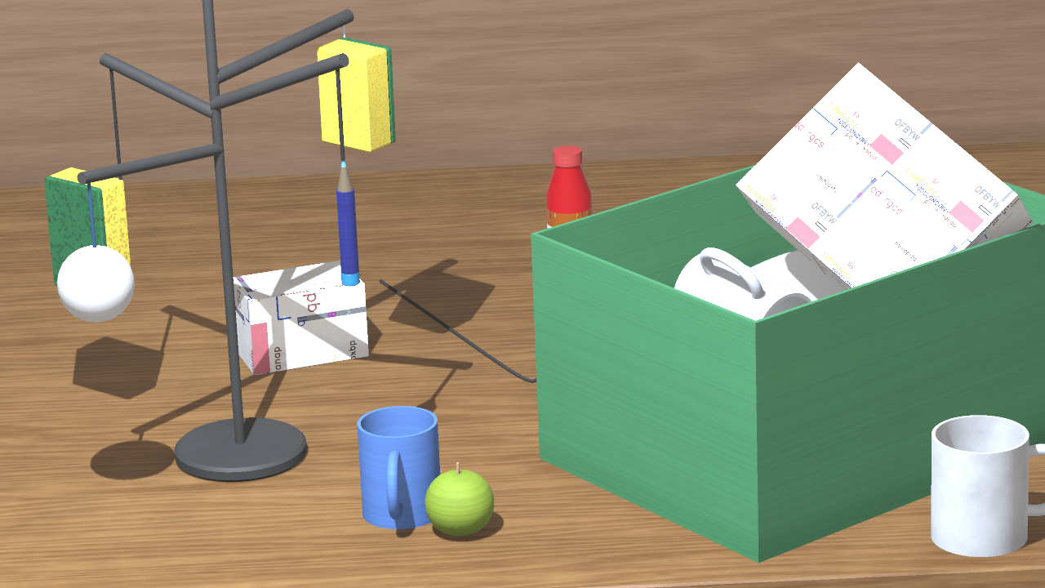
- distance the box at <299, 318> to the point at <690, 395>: 1.8 ft.
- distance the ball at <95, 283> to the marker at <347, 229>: 0.7 ft.
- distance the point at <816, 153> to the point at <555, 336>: 0.9 ft.
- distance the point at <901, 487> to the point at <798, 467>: 0.4 ft.
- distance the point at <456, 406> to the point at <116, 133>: 1.4 ft.
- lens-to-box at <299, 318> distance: 10.9 ft.
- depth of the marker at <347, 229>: 9.7 ft.
